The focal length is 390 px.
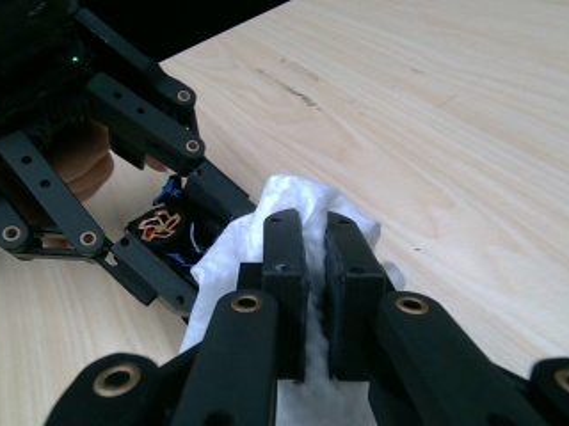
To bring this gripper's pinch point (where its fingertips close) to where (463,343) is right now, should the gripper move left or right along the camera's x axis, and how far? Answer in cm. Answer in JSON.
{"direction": "right", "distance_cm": 2.3}

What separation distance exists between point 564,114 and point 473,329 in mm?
160

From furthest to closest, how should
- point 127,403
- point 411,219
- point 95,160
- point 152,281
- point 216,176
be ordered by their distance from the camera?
point 411,219, point 95,160, point 216,176, point 152,281, point 127,403

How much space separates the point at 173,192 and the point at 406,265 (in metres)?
0.116

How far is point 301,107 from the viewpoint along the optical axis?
301 mm

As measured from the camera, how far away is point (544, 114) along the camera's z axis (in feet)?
0.798

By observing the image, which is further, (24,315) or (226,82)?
(226,82)

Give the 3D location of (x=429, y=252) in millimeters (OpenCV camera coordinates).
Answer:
(71, 20, 194)

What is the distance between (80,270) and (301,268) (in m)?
0.203

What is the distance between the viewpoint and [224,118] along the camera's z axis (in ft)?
1.025

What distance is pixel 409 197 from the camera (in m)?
0.220

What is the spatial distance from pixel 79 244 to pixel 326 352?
0.089 meters

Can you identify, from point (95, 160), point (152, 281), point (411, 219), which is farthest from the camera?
point (411, 219)

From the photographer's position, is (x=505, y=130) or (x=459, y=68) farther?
(x=459, y=68)

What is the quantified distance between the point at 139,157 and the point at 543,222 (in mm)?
195

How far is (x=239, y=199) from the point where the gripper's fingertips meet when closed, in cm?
4.5

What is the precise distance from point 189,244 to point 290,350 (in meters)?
0.083

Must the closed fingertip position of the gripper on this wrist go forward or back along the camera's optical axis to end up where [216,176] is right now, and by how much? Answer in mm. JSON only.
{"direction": "forward", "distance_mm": 38}

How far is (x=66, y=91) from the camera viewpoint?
0.461ft

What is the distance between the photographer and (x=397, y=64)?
12.41 inches

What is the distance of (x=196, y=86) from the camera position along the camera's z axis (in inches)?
14.09

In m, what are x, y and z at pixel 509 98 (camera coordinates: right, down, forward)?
(0.148, -0.076, 0.260)

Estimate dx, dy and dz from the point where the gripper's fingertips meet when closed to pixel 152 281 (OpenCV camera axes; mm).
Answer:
(-48, 16, 15)

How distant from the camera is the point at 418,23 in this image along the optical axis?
13.88 inches

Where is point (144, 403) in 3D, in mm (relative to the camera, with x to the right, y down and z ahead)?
(-18, 25, 49)

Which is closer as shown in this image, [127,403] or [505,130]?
[127,403]

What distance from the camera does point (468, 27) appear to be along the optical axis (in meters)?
0.332
